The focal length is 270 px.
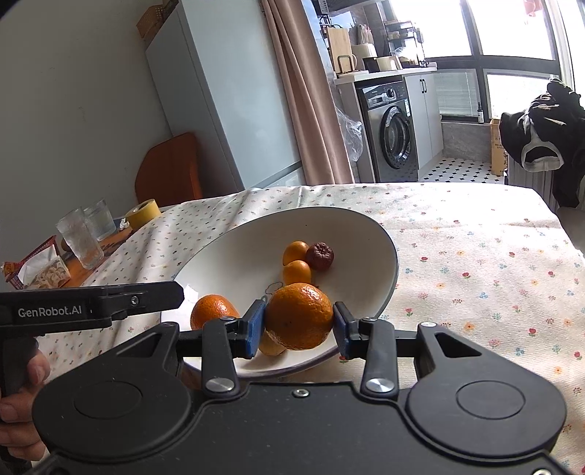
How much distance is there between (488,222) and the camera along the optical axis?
246 millimetres

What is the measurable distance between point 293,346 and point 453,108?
282.3 cm

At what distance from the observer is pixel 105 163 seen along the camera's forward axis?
1052 mm

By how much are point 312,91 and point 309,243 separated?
41.18 inches

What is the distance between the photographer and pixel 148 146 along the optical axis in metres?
1.198

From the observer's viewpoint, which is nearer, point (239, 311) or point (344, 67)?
point (239, 311)

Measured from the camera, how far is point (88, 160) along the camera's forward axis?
3.209 feet

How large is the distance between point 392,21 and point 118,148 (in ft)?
8.560

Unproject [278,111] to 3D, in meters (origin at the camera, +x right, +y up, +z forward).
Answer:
(-0.095, 0.552, 1.073)

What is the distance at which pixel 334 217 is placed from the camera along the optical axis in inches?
10.93

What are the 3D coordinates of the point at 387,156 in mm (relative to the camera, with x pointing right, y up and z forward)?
(564, 546, 1644)

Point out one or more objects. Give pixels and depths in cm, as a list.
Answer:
- large orange mandarin [299,316]: 11.8 cm
- wide white ceramic bowl [387,255]: 20.3 cm
- yellow tape roll [143,213]: 52.2 cm
- flower-print tablecloth [475,255]: 21.4 cm

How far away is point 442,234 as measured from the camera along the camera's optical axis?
0.842 feet

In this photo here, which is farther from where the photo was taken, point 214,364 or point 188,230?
point 188,230

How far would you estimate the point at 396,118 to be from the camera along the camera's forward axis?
164.1cm

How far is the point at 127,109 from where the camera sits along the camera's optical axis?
1052mm

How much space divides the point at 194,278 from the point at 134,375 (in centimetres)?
21.7

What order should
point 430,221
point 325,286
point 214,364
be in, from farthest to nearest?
point 430,221 → point 325,286 → point 214,364
